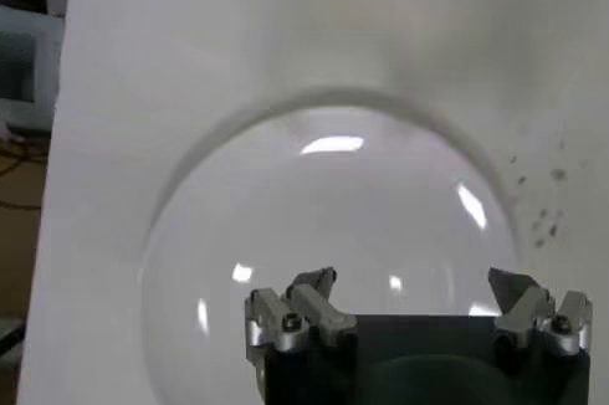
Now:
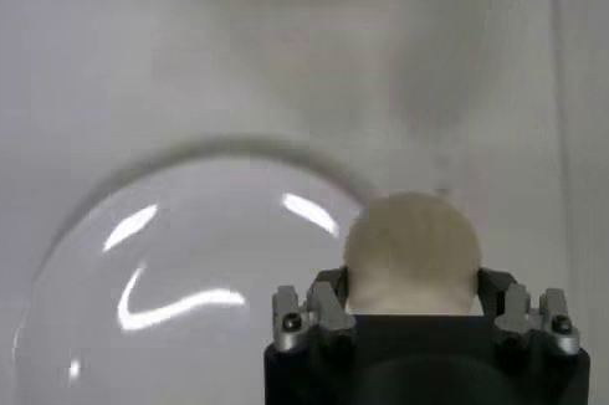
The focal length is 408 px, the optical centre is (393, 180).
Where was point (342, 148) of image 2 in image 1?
[461, 124]
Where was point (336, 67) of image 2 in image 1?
[465, 39]
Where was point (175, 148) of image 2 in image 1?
[298, 101]
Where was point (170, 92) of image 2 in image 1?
[300, 43]
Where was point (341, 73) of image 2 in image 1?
[469, 46]
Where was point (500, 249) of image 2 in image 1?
[604, 251]
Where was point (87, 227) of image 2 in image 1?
[211, 170]
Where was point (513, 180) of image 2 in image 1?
out of view
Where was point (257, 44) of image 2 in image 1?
[391, 4]
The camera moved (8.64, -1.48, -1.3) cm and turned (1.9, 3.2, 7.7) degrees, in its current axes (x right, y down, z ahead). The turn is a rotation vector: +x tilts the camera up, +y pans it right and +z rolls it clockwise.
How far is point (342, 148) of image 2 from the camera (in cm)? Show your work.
Match in image 1: (461, 124)
Lens distortion: small
Without the rotation = (461, 124) rotated by (-1.9, -3.2, -7.7) degrees = (431, 131)
Disparity in x = 431 − 342 = 89 px
Pixels from centre = 431 − 393 = 38 px
Depth = (focal length × move right − pixels from centre × move ahead) / disparity = (408 × 8.64 − 38 × (-1.3)) / 89 = (3525.12 − (-49.4)) / 89 = 3574.52 / 89 = 40.2 cm
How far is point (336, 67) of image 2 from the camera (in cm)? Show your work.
Match in image 1: (465, 39)
Lens distortion: small
Without the rotation = (465, 39) rotated by (-1.9, -3.2, -7.7) degrees = (423, 48)
Disparity in x = 423 − 336 = 87 px
Pixels from centre = 423 − 393 = 30 px
Depth = (focal length × move right − pixels from centre × move ahead) / disparity = (408 × 8.64 − 30 × (-1.3)) / 87 = (3525.12 − (-39)) / 87 = 3564.12 / 87 = 41.0 cm
